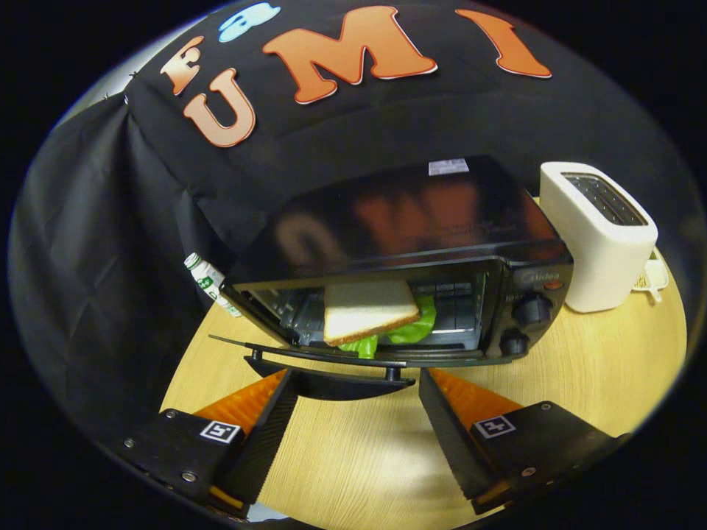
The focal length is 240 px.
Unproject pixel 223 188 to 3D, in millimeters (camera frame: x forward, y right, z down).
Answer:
(755, -475, -326)

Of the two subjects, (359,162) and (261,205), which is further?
(261,205)

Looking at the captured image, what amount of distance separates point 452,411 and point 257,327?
1.378ft

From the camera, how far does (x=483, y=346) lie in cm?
19.2

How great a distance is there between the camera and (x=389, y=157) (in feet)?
1.75

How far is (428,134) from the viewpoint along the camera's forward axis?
45.6 cm

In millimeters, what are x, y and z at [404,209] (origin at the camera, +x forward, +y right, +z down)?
(200, 44, -55)

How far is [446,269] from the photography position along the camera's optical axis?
5.51 inches

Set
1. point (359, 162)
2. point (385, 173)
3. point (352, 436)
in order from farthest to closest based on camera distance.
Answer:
point (359, 162), point (385, 173), point (352, 436)

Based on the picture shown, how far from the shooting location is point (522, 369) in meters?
0.20

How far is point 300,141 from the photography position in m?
0.55

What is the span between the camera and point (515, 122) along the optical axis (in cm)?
34.6

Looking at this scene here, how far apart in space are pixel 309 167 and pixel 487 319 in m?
0.62

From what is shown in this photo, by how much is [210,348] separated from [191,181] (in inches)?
29.75

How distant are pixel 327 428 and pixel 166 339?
864 mm

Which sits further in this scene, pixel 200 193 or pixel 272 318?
pixel 200 193

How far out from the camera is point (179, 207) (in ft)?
2.56

